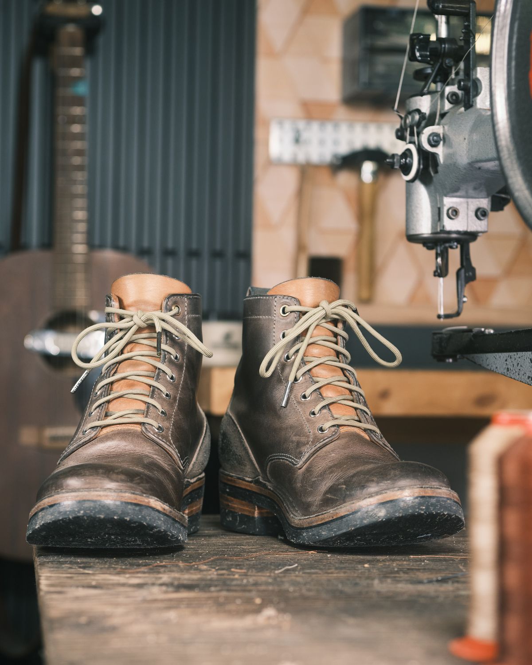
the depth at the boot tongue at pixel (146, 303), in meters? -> 0.963
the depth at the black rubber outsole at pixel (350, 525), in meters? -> 0.850
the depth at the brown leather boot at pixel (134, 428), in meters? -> 0.910
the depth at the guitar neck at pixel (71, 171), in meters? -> 1.850
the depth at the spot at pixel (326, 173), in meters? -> 2.096
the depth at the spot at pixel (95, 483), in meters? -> 0.819
